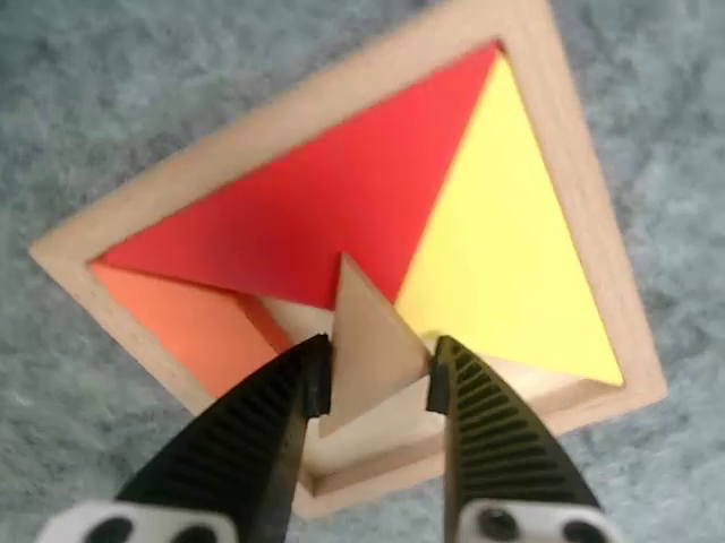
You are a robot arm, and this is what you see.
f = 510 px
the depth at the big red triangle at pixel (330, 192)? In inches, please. around 4.9 in
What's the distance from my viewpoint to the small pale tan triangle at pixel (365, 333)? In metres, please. around 0.128 m
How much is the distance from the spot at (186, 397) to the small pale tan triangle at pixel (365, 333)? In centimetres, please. around 7.1 cm
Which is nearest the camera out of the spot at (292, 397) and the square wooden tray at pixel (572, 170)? the spot at (292, 397)
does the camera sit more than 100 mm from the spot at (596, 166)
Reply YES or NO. YES
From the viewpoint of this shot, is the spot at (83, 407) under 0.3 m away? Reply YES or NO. YES
